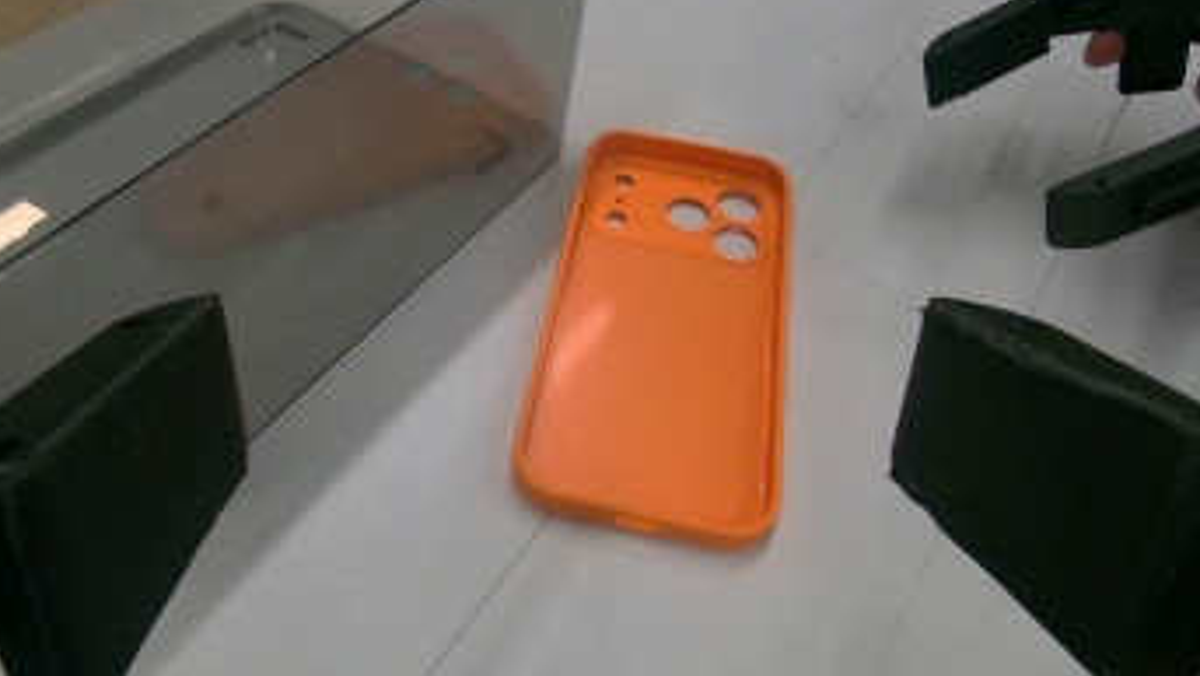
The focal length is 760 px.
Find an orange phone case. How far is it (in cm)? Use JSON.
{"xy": [655, 408], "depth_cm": 23.2}
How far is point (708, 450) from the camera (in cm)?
22.5
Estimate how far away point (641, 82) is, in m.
0.325
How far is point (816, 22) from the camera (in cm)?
35.9
